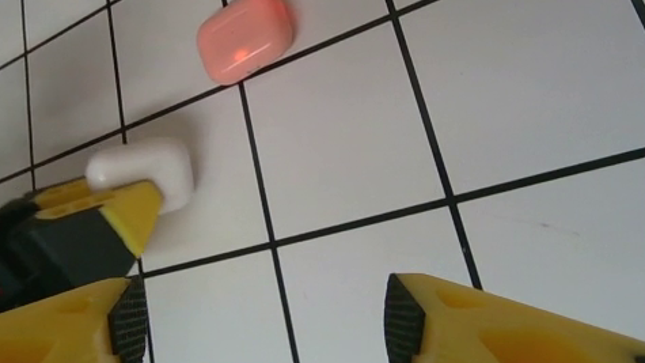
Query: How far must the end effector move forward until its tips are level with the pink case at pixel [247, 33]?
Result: Around 0.226 meters forward.
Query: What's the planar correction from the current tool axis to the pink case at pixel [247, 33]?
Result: Go 0.005 meters left and 0.028 meters down.
